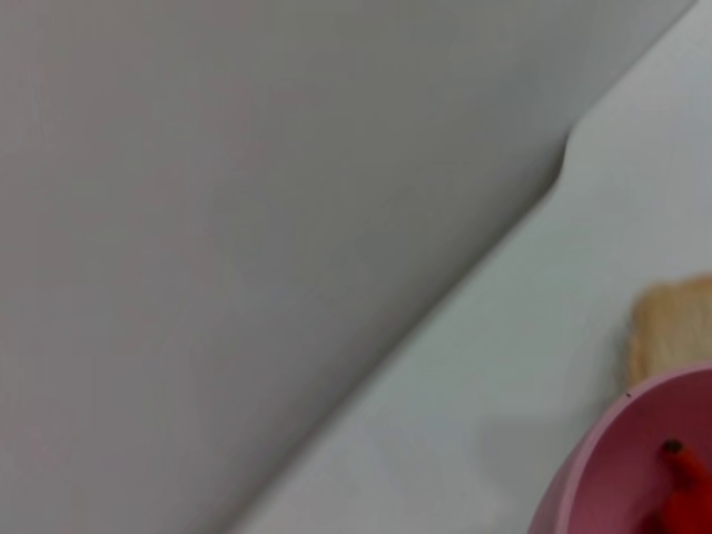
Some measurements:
- From where this photo was taken, how far away is the surface at (395, 282) in centimetres?
- I'd say 43.0 centimeters.
- Which is nearer to us in this shot, the surface at (48, 402) or the surface at (530, 238)?
- I'd say the surface at (48, 402).
- Estimate how far from the lens the surface at (397, 378) is. In centimetres, please.
- I'd say 42.6 centimeters.
- Give me the depth of the surface at (593, 175). In centimetres, please.
- 45.4 centimeters.
- What's the distance to the surface at (474, 200) from the camera position in centimetres?
- Somewhere near 44.7 centimeters.
- The surface at (505, 316) — depth in centimetres?
- I'd say 41.6 centimeters.
